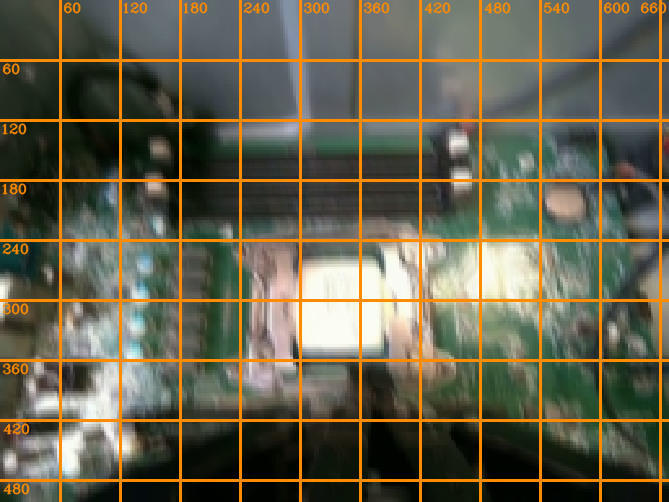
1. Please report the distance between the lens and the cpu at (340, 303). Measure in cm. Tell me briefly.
The cpu at (340, 303) sits 19.0 cm from the camera.
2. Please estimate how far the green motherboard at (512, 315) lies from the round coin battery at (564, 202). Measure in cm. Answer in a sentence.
The real-world distance between the green motherboard at (512, 315) and the round coin battery at (564, 202) is approximately 6.4 cm.
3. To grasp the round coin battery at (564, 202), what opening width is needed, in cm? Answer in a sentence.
Edge to edge, the round coin battery at (564, 202) spans 2.3 cm.
